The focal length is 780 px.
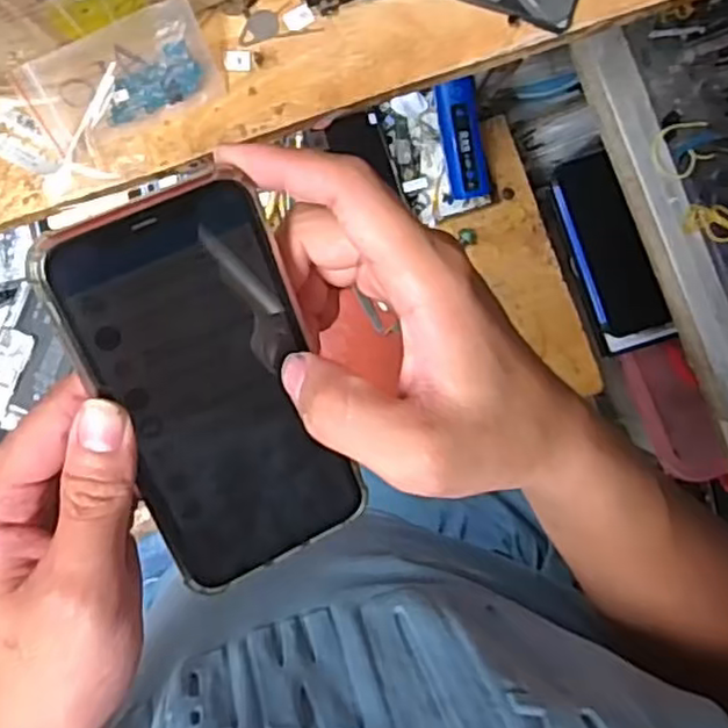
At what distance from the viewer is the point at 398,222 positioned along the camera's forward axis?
0.819 ft

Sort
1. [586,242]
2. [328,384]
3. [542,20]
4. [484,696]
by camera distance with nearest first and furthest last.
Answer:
[328,384] < [484,696] < [542,20] < [586,242]

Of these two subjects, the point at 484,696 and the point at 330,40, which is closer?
the point at 484,696

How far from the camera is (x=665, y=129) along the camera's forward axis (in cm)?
51.9

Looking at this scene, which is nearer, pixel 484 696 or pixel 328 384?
pixel 328 384

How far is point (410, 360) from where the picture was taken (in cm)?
26.5

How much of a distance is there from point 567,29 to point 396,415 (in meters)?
0.214

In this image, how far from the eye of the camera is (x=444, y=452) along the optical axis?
250mm

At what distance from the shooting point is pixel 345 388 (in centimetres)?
25.3

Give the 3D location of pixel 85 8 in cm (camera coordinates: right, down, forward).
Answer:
(-11.2, -14.4, 29.5)

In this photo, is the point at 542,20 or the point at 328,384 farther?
the point at 542,20

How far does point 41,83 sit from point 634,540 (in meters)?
0.306

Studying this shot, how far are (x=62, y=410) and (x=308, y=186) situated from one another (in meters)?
0.112

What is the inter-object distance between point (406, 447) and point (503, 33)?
21.1 centimetres

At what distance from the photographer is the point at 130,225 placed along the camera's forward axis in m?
0.247

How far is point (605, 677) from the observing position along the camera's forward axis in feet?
1.023

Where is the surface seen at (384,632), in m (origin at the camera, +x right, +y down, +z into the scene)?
(0.008, 0.109, 0.343)

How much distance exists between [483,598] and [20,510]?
8.06 inches

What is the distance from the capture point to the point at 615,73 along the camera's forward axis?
0.521 m

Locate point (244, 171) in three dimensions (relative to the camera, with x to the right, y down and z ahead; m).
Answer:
(-0.040, -0.066, 0.253)

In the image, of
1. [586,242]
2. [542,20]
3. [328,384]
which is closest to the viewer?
[328,384]

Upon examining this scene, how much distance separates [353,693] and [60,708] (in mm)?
110

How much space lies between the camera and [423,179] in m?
0.731
